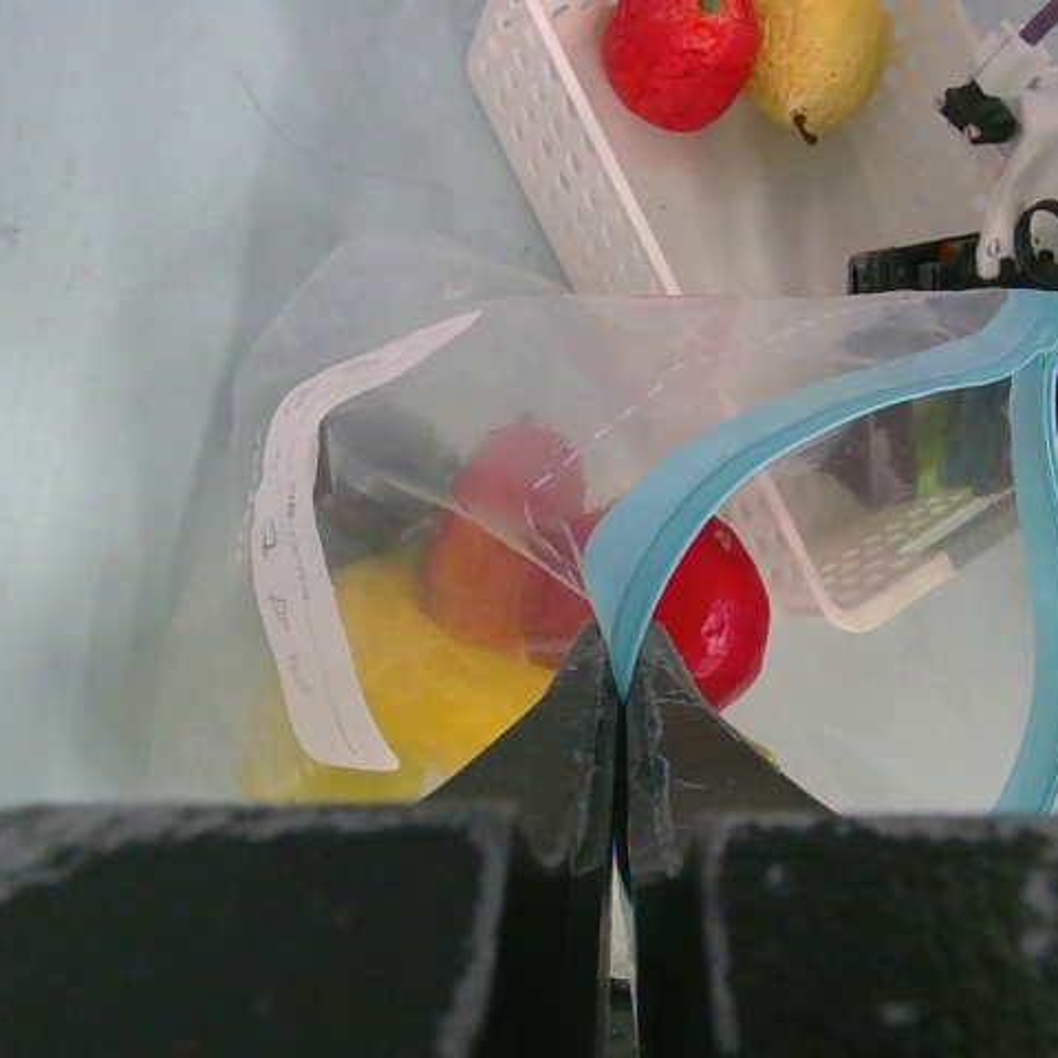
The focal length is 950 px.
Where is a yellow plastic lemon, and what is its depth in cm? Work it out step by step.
Pixel: (821, 49)
Edge pixels: (754, 72), (882, 72)
Size in the image = 882 - 754 = 128 px
True size ≈ 5.8 cm
Distance = focal length × true size / size in the image = 950 × 5.8 / 128 = 43.0 cm
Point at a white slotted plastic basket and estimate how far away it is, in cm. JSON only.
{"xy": [578, 179], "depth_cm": 36.2}
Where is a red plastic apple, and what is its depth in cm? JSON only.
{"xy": [717, 607], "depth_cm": 27.9}
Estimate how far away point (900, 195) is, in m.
0.49
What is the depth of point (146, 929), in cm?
3.2
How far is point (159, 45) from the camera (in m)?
0.35
